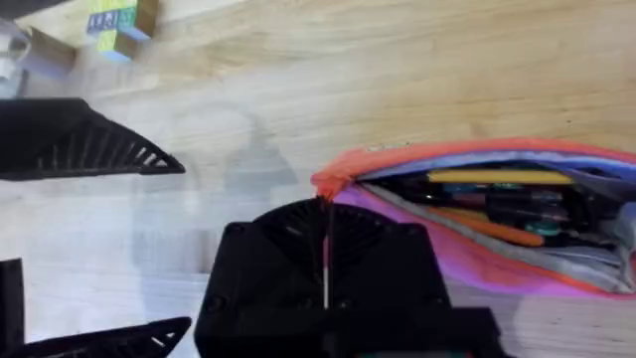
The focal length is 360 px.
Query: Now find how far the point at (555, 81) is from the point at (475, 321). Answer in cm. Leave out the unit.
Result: 27.5
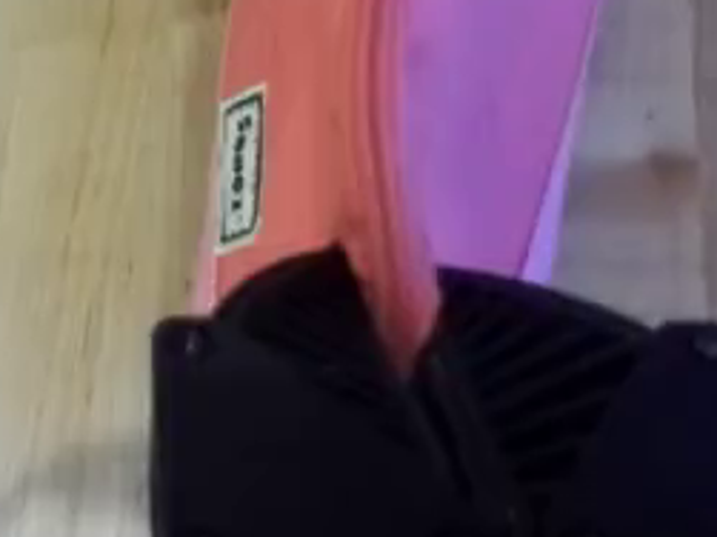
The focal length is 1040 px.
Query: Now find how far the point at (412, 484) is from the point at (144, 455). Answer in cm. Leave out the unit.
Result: 15.6
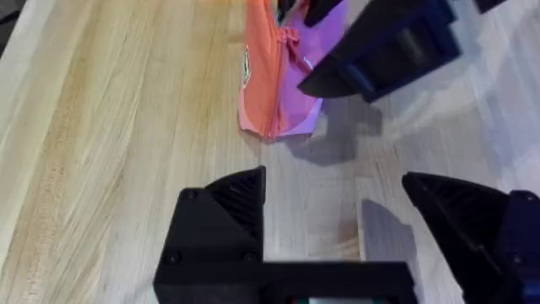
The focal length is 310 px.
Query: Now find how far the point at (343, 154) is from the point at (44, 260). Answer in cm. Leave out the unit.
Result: 29.6
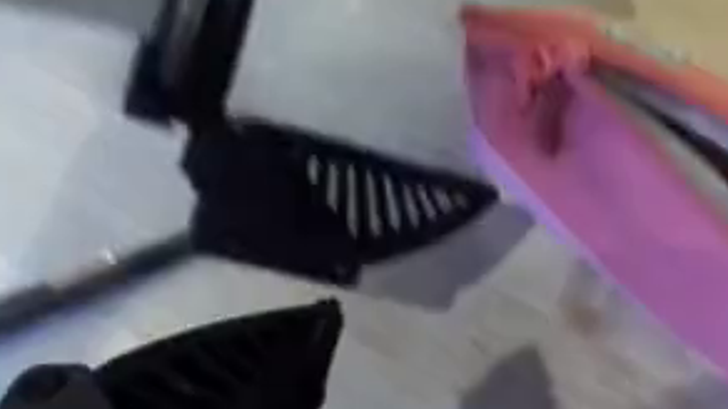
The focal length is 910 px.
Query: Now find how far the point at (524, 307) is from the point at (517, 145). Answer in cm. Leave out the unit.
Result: 7.0
